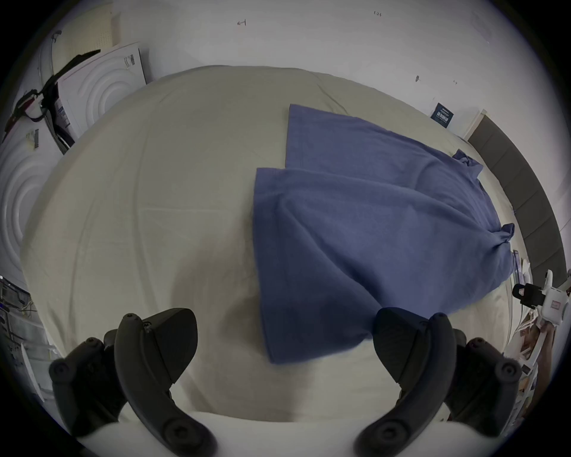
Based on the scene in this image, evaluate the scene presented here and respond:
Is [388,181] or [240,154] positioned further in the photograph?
[388,181]

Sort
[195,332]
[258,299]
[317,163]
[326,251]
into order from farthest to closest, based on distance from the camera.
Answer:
[317,163], [326,251], [258,299], [195,332]

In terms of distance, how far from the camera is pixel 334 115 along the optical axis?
238 millimetres

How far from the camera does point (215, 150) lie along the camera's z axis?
0.167 metres

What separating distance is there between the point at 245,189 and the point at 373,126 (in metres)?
0.260

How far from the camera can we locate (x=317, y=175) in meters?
0.177

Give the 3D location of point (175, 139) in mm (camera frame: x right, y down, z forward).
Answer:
(-146, -120, 172)

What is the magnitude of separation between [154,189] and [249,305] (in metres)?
0.147

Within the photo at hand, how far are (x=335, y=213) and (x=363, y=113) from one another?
27.5cm

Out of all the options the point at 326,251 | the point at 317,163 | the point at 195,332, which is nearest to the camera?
the point at 195,332

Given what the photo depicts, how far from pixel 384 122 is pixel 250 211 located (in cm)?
35.7

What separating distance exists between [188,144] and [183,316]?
18.9 centimetres

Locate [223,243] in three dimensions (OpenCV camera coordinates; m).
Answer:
(-0.048, 0.011, 0.125)

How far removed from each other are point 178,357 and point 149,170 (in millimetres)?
189

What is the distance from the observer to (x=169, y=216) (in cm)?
12.8

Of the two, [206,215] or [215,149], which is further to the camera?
[215,149]

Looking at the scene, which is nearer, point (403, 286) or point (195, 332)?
point (195, 332)

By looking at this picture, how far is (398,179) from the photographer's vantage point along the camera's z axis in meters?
0.206

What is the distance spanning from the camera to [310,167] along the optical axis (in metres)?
0.177

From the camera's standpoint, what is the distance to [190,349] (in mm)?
77

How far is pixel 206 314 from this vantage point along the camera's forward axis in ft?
0.343

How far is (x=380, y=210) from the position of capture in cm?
17.9

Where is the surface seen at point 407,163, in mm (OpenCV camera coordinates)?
(207, -111, 224)
